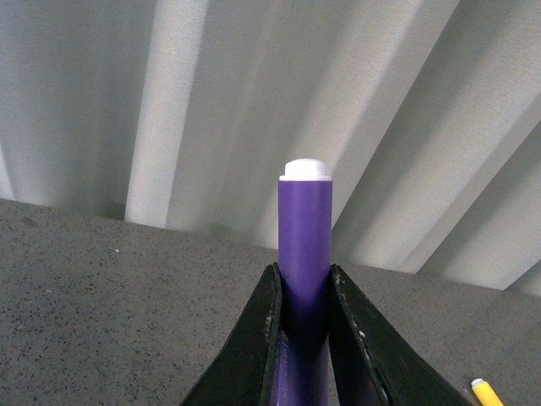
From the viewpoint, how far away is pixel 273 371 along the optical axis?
62 mm

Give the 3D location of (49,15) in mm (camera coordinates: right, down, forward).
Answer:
(-170, -148, 258)

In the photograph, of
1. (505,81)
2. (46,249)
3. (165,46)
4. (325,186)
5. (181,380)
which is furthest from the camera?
(505,81)

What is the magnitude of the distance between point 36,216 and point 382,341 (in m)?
0.361

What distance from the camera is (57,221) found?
33.1cm

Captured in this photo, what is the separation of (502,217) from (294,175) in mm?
480

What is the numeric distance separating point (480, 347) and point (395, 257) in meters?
0.140

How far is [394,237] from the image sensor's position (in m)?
0.433

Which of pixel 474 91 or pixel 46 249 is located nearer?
pixel 46 249

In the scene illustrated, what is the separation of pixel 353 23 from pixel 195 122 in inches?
6.62

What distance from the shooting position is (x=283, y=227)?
3.51 inches

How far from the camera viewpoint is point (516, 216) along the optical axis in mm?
451

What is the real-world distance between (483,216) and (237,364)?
0.494 m

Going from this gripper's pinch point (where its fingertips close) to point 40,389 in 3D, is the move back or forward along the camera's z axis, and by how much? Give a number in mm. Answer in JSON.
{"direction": "forward", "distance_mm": 109}

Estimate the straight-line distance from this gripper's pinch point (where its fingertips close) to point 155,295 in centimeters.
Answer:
23.2

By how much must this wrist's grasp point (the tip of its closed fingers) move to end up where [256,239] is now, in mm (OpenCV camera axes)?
(-27, 20, 339)

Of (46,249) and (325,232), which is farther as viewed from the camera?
(46,249)

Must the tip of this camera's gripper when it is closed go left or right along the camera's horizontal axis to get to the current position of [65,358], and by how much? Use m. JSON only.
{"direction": "left", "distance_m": 0.150}

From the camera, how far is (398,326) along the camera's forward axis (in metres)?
0.376

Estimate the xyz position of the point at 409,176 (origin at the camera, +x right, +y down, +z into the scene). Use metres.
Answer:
(0.165, -0.038, 0.399)

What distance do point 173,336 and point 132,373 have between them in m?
0.042

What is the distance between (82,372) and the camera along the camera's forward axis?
226mm

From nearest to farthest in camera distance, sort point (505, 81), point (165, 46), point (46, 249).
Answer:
point (165, 46) < point (46, 249) < point (505, 81)

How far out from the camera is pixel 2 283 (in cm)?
25.8

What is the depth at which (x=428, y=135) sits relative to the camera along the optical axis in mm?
375

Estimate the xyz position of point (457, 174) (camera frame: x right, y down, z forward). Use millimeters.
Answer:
(206, -37, 368)

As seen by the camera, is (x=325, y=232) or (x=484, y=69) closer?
(x=325, y=232)
